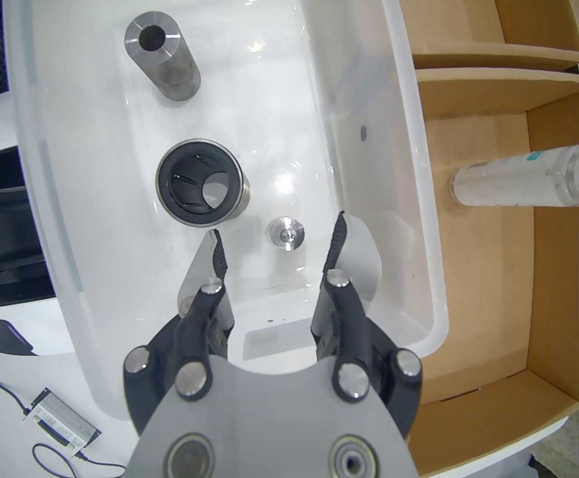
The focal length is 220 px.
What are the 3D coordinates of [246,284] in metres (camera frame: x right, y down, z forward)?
(-0.033, 0.051, 0.206)

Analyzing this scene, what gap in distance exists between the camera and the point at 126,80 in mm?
178

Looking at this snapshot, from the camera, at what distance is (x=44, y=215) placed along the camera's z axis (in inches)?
3.88

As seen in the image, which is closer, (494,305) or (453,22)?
(453,22)

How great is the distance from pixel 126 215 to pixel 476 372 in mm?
410

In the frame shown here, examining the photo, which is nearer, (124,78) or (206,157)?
(206,157)

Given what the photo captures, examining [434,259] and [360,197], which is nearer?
[434,259]

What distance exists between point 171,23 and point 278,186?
0.442ft

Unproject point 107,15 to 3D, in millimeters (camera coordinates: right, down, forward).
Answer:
(-145, -181, 160)

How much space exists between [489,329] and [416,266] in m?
0.21

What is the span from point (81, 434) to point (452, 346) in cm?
124.3

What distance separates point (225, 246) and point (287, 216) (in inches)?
2.49

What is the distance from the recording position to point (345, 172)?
0.19 meters

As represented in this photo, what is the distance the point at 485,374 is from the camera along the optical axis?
0.23 m

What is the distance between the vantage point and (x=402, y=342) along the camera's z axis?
0.12 metres

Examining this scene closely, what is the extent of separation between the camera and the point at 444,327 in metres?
0.11

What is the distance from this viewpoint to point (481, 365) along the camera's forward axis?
22.8 cm

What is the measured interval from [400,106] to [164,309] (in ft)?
0.78

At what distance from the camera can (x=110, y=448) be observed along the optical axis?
0.77m

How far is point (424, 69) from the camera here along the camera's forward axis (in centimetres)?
12.6

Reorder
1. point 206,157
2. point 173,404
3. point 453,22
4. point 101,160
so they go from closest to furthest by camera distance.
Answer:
point 173,404 → point 206,157 → point 101,160 → point 453,22

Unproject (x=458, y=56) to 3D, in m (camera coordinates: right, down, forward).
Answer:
(0.120, -0.117, 0.129)

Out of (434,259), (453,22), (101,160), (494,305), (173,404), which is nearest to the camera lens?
(173,404)
